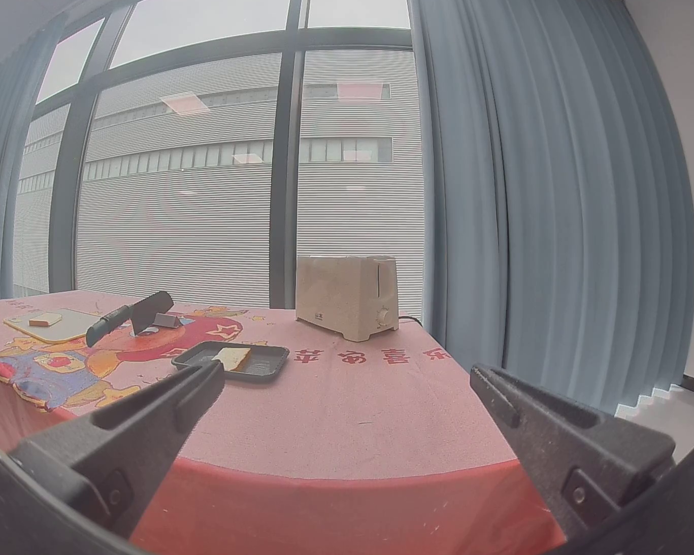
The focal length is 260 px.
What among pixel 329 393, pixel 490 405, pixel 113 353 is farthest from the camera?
pixel 113 353

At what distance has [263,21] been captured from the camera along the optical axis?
967mm

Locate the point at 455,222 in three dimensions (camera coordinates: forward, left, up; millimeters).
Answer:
(874, -376, 184)

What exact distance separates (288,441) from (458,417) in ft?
0.578

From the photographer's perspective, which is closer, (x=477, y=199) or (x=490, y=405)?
(x=490, y=405)

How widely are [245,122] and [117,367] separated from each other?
111.0cm

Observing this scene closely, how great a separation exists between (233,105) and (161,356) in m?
1.151

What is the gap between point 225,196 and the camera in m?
1.083

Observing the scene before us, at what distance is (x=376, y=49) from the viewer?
980mm

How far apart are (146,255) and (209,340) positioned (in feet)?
3.213

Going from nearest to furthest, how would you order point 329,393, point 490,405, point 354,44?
1. point 490,405
2. point 329,393
3. point 354,44

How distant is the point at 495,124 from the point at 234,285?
126.9 cm

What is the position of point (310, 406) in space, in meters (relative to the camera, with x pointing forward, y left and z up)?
(0.300, 0.041, -0.151)

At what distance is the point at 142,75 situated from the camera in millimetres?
1018

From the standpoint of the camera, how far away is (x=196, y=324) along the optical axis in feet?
1.907

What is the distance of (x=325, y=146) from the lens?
41.32 inches

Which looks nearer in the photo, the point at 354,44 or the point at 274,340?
the point at 274,340

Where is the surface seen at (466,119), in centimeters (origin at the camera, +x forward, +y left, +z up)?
(78.8, -42.6, 54.4)

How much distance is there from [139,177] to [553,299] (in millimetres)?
1985

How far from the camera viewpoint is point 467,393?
314mm

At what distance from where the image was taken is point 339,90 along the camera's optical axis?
1.017 m

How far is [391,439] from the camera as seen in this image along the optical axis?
0.791 feet

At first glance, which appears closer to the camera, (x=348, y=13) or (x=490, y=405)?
(x=490, y=405)
